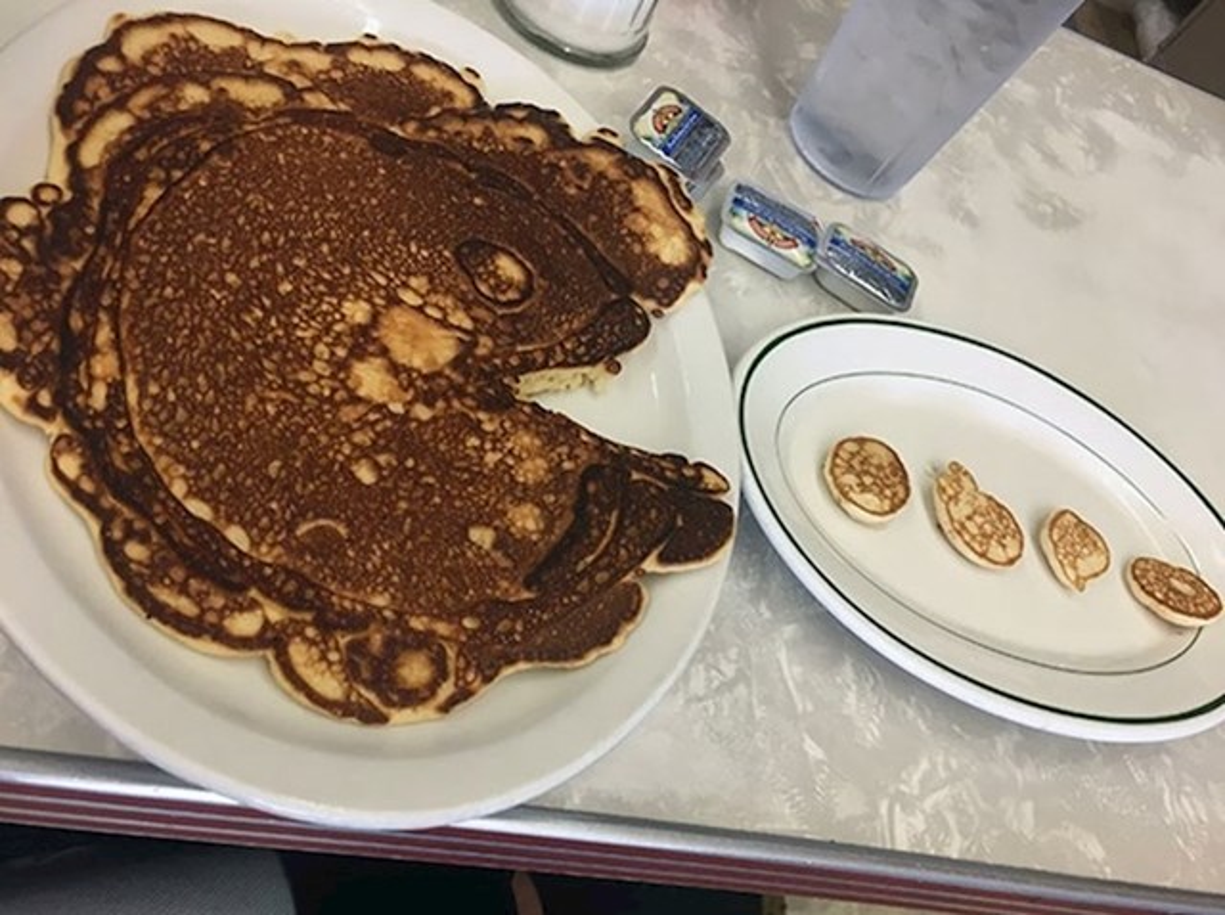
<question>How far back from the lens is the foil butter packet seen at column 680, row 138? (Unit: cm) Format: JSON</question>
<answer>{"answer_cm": 80.8}</answer>
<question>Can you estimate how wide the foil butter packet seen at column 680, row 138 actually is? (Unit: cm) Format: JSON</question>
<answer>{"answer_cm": 2.7}</answer>
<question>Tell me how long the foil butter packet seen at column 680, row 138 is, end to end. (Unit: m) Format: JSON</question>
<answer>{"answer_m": 0.042}</answer>
